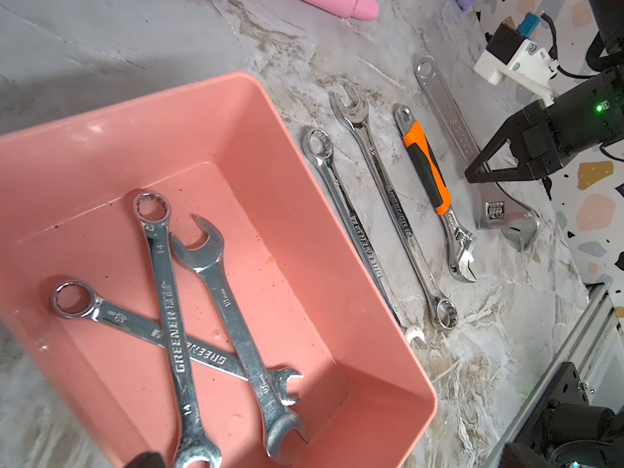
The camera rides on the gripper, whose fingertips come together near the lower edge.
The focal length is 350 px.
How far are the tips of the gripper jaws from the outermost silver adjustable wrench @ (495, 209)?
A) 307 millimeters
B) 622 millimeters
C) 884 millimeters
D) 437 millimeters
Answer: D) 437 millimeters
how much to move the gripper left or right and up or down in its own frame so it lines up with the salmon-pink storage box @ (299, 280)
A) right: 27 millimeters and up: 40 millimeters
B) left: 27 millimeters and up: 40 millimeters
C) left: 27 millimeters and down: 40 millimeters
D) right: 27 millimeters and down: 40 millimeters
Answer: C) left: 27 millimeters and down: 40 millimeters
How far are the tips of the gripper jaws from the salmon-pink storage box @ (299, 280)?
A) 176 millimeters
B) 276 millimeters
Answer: A) 176 millimeters
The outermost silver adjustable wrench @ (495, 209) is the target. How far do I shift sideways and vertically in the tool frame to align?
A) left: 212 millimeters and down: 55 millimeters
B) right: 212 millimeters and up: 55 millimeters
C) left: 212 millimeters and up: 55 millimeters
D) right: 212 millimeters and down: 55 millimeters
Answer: D) right: 212 millimeters and down: 55 millimeters
